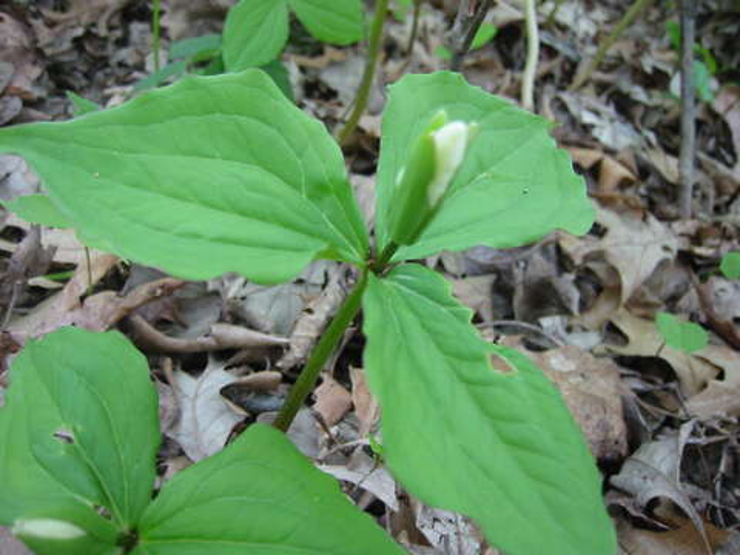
Roughly how long would you say the trillium flower bud at (427, 176) is? Report lengths in cm.
=> 4.3cm
Could you tell me the width of the trillium flower bud at (427, 176)? Report lengths in cm.
=> 1.5cm
i wonder if the broad green leaf at (489, 173) is wider than 20cm
=> no
closer one? the dry brown leaf at (677, 359) / the trillium flower bud at (427, 176)
=> the trillium flower bud
What's the distance to the small plant sprout at (682, 333) from the camera position? Report lengths in cm.
=> 46.5cm
